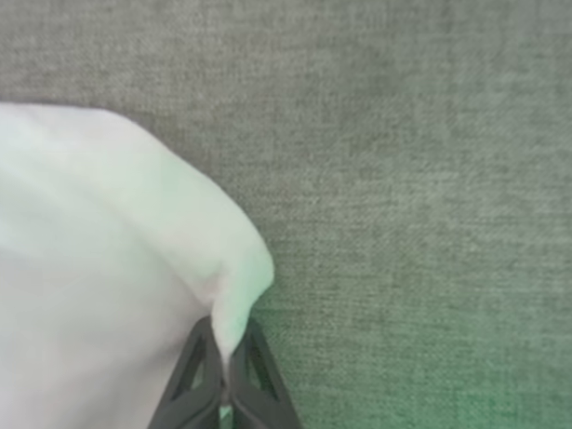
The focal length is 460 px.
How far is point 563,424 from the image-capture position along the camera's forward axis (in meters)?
0.090

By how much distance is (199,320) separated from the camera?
0.294 feet

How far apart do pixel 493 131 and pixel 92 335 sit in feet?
0.288

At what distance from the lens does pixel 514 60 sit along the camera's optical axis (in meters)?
0.097

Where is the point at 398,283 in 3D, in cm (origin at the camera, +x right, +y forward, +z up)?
(2.2, 9.3, -1.4)

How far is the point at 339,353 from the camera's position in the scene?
0.092m

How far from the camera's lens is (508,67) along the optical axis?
0.097 meters

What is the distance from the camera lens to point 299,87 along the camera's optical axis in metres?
0.097

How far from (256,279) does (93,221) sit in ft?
0.114

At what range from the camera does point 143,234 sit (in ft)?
0.291

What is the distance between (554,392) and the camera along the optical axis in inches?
3.58

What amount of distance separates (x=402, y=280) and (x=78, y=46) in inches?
3.37

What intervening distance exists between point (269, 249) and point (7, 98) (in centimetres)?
6.9

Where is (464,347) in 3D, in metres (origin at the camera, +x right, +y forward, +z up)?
(0.034, 0.092, -0.026)

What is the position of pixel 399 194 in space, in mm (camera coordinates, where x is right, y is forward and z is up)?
(22, 95, 4)

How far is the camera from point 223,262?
0.291ft

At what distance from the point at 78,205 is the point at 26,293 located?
0.069ft
